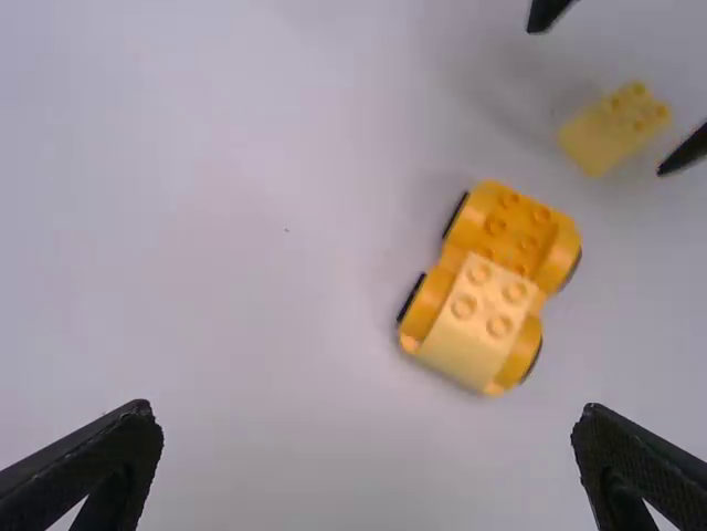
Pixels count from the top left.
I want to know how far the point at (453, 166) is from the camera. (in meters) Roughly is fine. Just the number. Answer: 0.23
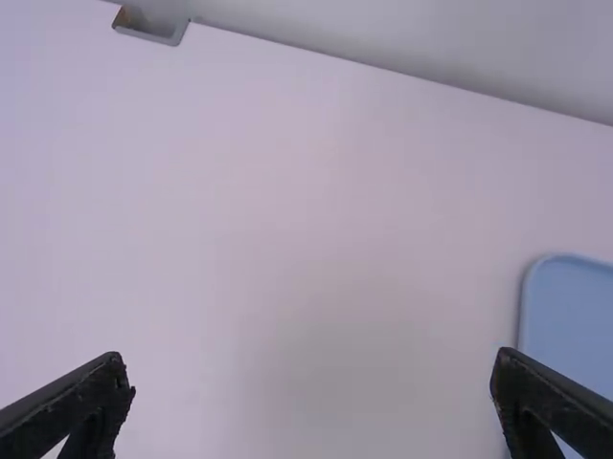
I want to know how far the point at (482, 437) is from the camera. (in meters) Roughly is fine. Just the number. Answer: 0.25
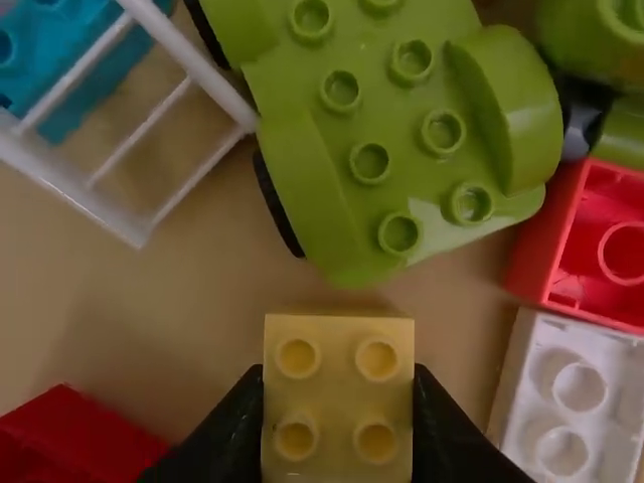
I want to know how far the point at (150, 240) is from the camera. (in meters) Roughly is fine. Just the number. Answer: 0.11
